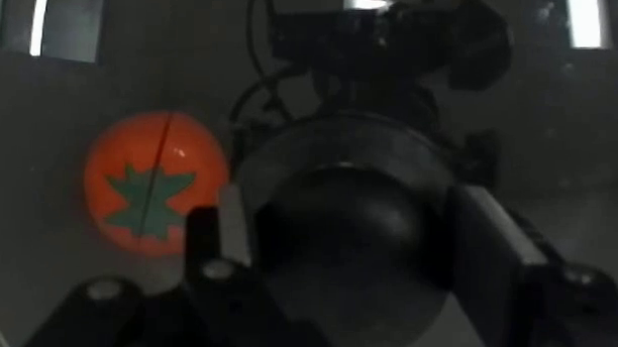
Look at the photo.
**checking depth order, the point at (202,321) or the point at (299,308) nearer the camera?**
the point at (202,321)

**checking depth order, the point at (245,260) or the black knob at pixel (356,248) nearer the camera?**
the point at (245,260)

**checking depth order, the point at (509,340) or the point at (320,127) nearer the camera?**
the point at (509,340)

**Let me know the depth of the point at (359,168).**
6.5 inches

